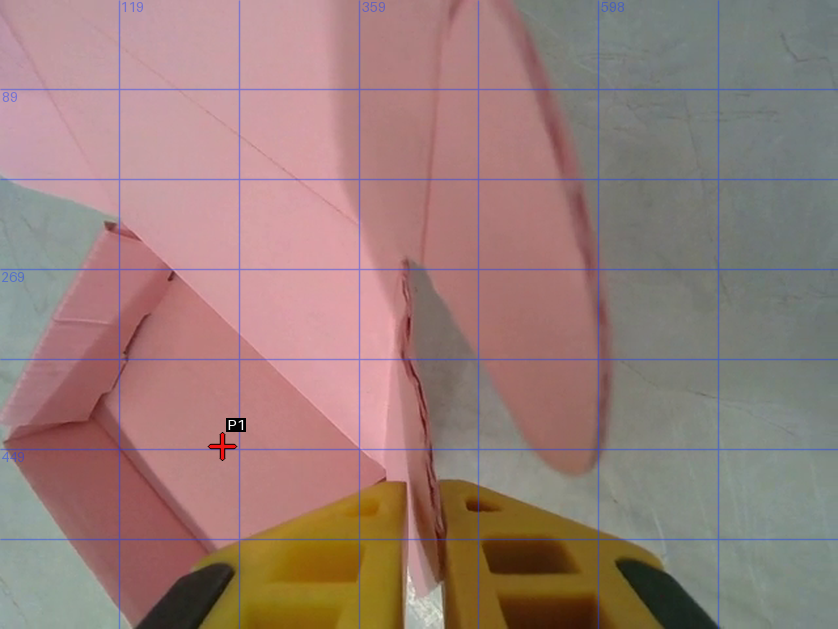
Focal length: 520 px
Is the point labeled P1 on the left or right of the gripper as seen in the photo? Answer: left
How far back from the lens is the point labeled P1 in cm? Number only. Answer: 23
